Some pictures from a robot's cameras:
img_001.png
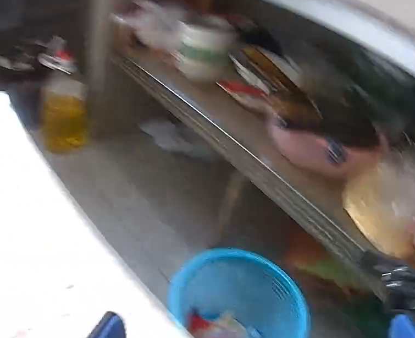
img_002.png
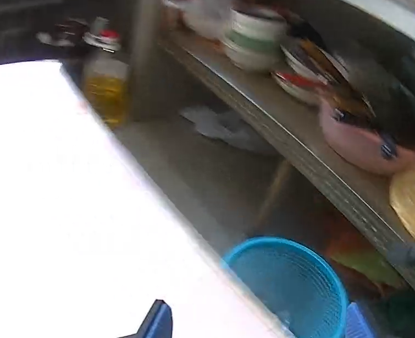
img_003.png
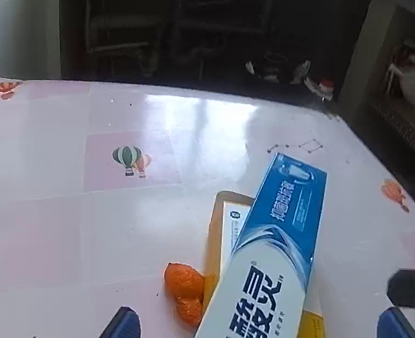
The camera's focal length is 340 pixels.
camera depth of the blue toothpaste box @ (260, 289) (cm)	15
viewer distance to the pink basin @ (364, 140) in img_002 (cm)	56
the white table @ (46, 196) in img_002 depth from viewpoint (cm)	28
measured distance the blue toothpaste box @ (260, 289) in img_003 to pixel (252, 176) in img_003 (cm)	19
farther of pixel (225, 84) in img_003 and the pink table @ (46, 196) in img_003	pixel (225, 84) in img_003
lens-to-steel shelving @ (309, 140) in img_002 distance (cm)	66
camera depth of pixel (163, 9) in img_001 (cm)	89
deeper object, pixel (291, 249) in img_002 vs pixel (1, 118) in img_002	pixel (291, 249) in img_002
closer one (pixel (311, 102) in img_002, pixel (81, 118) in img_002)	pixel (81, 118) in img_002
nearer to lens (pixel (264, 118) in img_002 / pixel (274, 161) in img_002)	pixel (264, 118) in img_002
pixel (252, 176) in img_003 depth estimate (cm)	33
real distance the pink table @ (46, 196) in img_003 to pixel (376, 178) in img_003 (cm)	36
